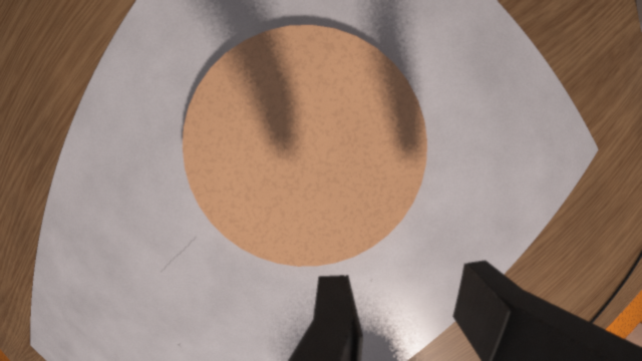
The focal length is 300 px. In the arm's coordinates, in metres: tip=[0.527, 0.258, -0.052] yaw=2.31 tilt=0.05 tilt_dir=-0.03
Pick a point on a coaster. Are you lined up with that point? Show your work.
Coaster: pixel (304, 145)
Where the gripper would land: (382, 240)
Offset right in the image ≈ -0.034 m
Offset up in the image ≈ 0.044 m
Image right, in the arm's axes = (cos(yaw), sin(yaw)) = (cos(2.31), sin(2.31)) = (-0.674, 0.739)
Image up, in the arm's axes = (-sin(yaw), cos(yaw)) = (-0.739, -0.674)
Move = offset right · image right + offset up · image up = -0.034 · (-0.674, 0.739) + 0.044 · (-0.739, -0.674) = (-0.010, -0.055) m
New position = tip + move = (0.527, 0.258) + (-0.010, -0.055) = (0.517, 0.203) m
Distance to move = √((-0.010)² + (-0.055)²) = 0.056 m
Lined up (within 0.02 m)? 0.056 ≥ 0.02, so no
